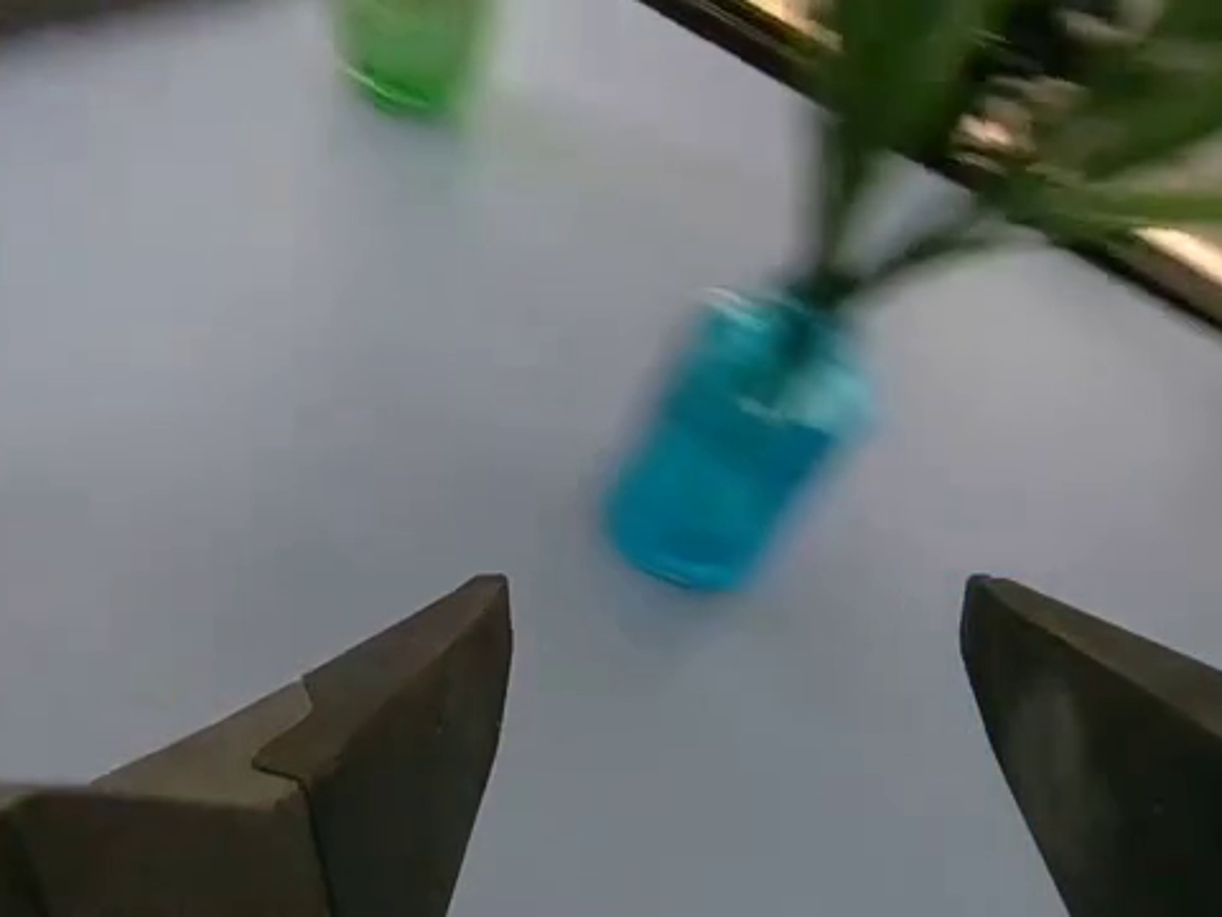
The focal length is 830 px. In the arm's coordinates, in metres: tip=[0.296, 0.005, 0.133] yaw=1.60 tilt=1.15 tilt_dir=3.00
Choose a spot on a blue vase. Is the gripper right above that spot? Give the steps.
Blue vase: at (765, 408)
Going straight down, the gripper lands at: (513, 915)
Error right in the picture ≈ 0.041 m
Error up in the picture ≈ 0.119 m
Picture right, in the arm's axes = (cos(yaw), sin(yaw)) = (cos(1.60), sin(1.60)) = (-0.029, 1.000)
Picture up, in the arm's axes = (-sin(yaw), cos(yaw)) = (-1.000, -0.029)
Move = error right * picture right + error up * picture up = 0.041 * (-0.029, 1.000) + 0.119 * (-1.000, -0.029) = (-0.120, 0.038) m
Goal = tip + move = (0.296, 0.005) + (-0.120, 0.038) = (0.176, 0.043) m
Distance to move = sqrt((-0.120)^2 + 0.038^2) = 0.126 m
Lined up (within 0.02 m)? 0.126 >= 0.02, so no
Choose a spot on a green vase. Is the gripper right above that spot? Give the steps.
Green vase: at (395, 52)
Going straight down, the gripper lands at: (513, 915)
Error right in the picture ≈ -0.113 m
Error up in the picture ≈ 0.350 m
Picture right, in the arm's axes = (cos(yaw), sin(yaw)) = (cos(1.60), sin(1.60)) = (-0.029, 1.000)
Picture up, in the arm's axes = (-sin(yaw), cos(yaw)) = (-1.000, -0.029)
Move = error right * picture right + error up * picture up = -0.113 * (-0.029, 1.000) + 0.350 * (-1.000, -0.029) = (-0.347, -0.123) m
Goal = tip + move = (0.296, 0.005) + (-0.347, -0.123) = (-0.051, -0.118) m
Distance to move = sqrt((-0.347)^2 + (-0.123)^2) = 0.368 m
Lined up (within 0.02 m)? 0.368 >= 0.02, so no
